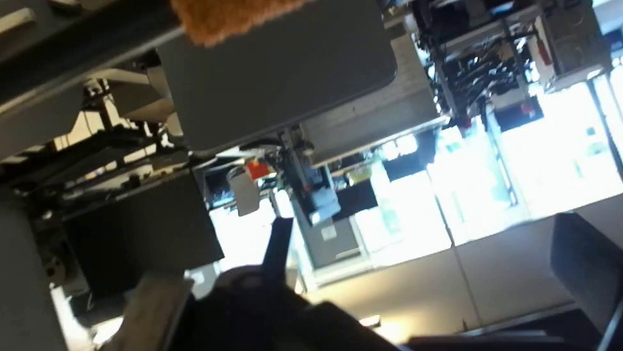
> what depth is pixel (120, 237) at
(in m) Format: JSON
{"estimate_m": 2.14}
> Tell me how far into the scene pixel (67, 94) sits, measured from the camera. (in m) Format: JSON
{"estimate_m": 1.23}
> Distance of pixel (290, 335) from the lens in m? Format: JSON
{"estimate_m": 0.10}
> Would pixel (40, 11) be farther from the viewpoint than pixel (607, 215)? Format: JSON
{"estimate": false}
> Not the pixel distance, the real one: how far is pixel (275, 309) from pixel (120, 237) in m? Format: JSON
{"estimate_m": 2.21}
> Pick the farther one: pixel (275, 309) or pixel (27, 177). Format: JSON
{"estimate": "pixel (27, 177)"}
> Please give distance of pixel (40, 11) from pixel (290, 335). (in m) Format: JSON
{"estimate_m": 1.42}
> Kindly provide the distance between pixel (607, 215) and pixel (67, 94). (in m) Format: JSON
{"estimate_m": 5.02}
